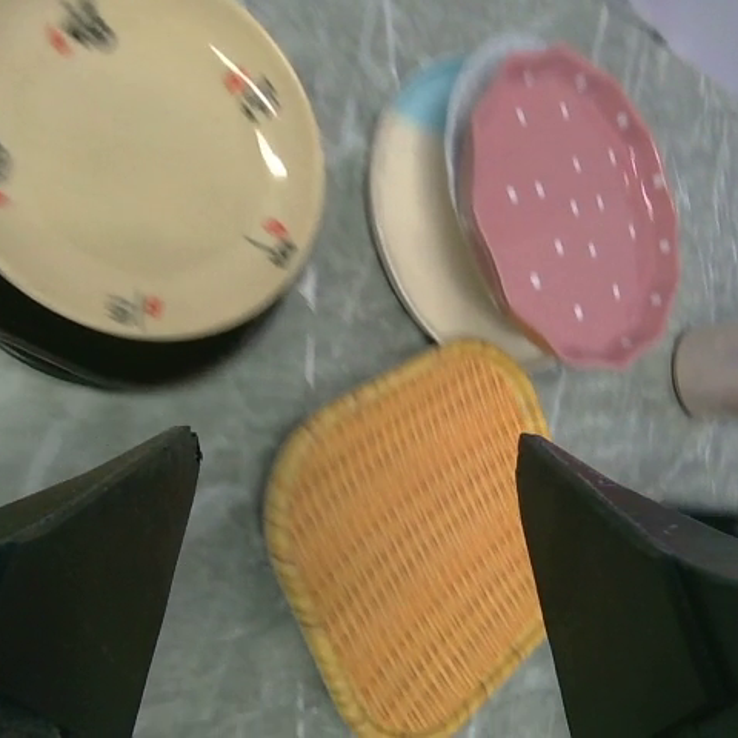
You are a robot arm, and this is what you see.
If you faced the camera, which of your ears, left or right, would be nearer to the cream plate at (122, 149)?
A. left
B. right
B
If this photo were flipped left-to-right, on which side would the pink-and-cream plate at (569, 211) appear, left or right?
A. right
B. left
B
